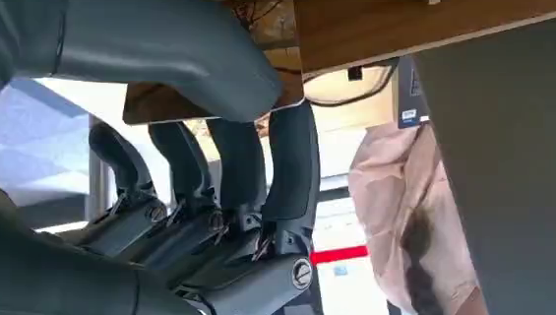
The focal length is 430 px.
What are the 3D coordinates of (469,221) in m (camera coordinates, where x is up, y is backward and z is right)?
(-0.034, -0.220, 0.099)

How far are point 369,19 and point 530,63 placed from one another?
6.85 inches

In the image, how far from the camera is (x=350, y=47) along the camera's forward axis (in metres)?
0.150

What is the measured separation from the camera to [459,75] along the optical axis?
0.281m

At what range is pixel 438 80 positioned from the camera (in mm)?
284

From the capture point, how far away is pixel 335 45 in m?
0.152

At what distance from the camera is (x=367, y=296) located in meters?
3.224

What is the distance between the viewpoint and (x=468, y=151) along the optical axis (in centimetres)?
24.5

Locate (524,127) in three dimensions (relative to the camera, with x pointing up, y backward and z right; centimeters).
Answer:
(1.7, -24.5, 14.0)

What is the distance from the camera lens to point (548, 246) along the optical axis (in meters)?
0.203

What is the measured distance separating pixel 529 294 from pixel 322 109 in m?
0.348

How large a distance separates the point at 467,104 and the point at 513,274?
10.9 centimetres

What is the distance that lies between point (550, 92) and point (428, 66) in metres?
0.074

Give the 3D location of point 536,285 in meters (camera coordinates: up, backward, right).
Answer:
(-0.059, -0.194, 0.119)

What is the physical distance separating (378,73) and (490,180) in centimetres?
24.3

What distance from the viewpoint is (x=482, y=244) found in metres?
0.211

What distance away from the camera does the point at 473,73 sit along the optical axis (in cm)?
27.9
